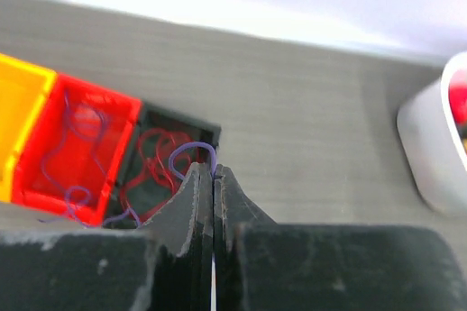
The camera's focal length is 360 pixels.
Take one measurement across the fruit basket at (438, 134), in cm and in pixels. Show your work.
Physical span ≈ 27.3 cm
Edge pixels: (452, 59), (452, 214)
Span in pixels = 214 − 59 = 155 px
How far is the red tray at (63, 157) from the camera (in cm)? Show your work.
Physical span ≈ 17.8 cm
Edge pixels: (53, 212), (96, 86)
Span in pixels = √((96 − 53)² + (212 − 86)²) = 133 px
Depth = focal length × physical span / span in pixels = 360 × 17.8 / 133 = 48.2 cm
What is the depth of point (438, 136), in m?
0.576
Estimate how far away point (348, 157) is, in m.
0.650
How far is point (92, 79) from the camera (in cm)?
57.5
